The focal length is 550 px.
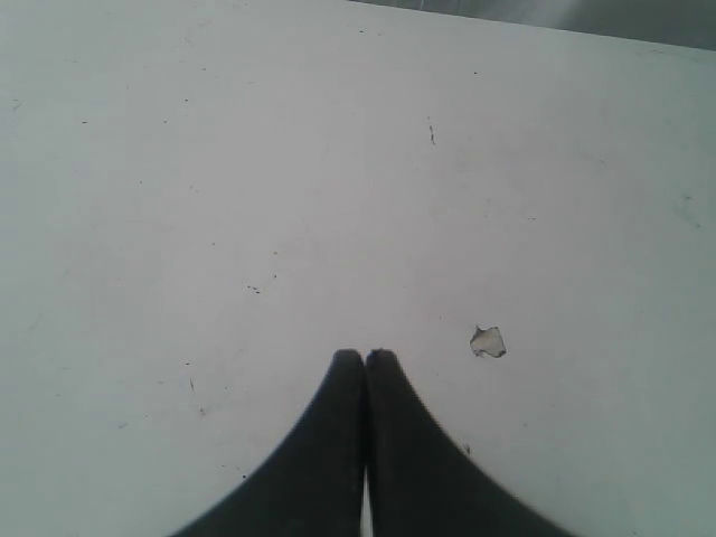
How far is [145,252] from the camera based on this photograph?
12.67 inches

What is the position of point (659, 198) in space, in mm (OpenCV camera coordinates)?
(229, -34, 420)

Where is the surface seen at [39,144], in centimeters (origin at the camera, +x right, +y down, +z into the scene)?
(-21.3, -6.7, 37.5)

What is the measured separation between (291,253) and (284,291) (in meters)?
0.03

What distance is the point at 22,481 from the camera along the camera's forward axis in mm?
225

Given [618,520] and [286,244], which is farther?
[286,244]

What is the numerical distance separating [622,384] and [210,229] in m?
0.25

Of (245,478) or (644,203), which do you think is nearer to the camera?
(245,478)

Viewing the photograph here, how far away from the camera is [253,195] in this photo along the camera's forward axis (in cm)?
36.8

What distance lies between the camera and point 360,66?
19.63 inches

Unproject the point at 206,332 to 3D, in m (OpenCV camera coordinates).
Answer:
(-0.078, 0.046, 0.287)

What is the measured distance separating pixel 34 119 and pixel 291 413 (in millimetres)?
291

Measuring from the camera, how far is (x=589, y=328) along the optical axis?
32.5cm

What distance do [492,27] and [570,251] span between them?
0.32 m

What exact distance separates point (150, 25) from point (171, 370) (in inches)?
14.16

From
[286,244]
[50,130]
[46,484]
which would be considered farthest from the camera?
[50,130]

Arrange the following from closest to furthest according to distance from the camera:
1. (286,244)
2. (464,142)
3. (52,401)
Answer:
(52,401) < (286,244) < (464,142)

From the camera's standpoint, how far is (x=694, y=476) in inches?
10.52

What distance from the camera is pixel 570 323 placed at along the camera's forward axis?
32.6 centimetres

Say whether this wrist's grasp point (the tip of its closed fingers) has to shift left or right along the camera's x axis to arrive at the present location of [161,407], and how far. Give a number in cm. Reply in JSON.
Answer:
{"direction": "left", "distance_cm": 9.1}

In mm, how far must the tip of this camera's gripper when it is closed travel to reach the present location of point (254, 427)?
152

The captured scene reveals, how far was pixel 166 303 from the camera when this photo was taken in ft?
0.98

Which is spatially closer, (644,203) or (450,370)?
(450,370)

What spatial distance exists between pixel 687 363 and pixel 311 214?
0.24 meters

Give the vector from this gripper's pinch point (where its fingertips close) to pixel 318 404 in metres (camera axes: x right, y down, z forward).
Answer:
(-0.008, -0.005, -0.028)

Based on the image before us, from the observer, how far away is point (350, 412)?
89 millimetres

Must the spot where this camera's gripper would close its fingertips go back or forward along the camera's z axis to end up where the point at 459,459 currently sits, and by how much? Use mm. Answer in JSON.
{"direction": "back", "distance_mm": 42}
